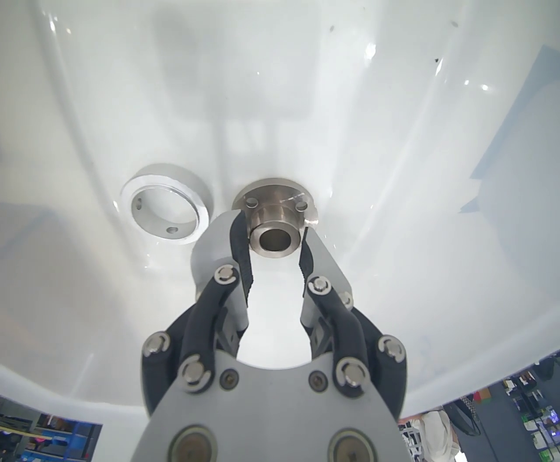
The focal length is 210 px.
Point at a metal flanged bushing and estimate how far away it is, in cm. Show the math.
Pixel: (274, 223)
Opposite edges: (261, 180), (294, 250)
Span in pixels = √((294 - 261)² + (250 - 180)²) = 77 px
Actual span ≈ 4.7 cm
Distance from the camera = focal length × actual span / span in pixels = 210 × 4.7 / 77 = 12.8 cm
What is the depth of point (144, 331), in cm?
23.1
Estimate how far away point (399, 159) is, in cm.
11.6
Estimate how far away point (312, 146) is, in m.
0.11
